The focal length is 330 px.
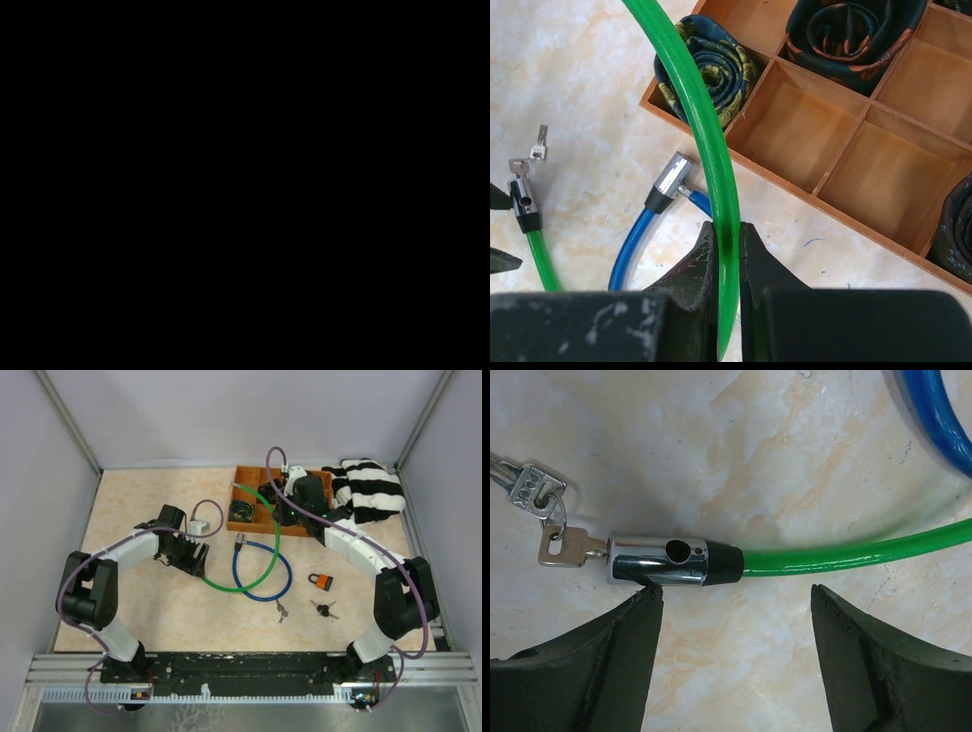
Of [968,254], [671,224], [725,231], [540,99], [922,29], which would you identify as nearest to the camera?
[725,231]

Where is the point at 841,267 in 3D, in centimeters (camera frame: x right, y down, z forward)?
(9.5, 7.4, 27.5)

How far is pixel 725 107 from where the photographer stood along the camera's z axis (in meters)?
0.265

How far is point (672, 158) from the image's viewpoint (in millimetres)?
308

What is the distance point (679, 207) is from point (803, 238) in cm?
12.4

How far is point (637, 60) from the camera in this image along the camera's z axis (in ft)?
1.165

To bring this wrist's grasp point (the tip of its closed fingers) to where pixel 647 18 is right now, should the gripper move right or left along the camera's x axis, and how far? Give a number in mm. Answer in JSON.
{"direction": "left", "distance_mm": 34}

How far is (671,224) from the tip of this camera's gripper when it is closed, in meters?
0.185

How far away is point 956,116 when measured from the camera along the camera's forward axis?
0.851 feet

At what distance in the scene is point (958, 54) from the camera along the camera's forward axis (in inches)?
10.33

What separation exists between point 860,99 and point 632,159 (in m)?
0.228

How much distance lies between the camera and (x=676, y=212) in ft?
1.058

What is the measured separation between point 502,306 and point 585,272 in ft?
1.133

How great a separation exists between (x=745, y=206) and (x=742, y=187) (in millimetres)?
18

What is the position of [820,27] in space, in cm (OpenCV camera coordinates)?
(7.0, -12.0, 25.1)

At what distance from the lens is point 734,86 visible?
0.275m

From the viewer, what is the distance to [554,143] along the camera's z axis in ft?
1.222

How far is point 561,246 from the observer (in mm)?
354

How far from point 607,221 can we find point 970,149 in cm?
32.5

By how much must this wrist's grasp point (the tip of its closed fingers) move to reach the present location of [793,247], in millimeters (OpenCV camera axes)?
(54, 38, 139)

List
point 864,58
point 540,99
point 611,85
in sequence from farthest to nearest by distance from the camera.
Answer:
1. point 540,99
2. point 611,85
3. point 864,58

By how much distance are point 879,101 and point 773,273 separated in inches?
9.45

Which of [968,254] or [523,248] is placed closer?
[968,254]

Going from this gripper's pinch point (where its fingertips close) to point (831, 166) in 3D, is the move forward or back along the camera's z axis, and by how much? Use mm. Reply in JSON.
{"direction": "forward", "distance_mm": 92}

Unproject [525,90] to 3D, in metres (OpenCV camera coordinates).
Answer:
(-0.242, -0.107, 0.393)

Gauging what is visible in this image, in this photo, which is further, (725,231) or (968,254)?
(968,254)
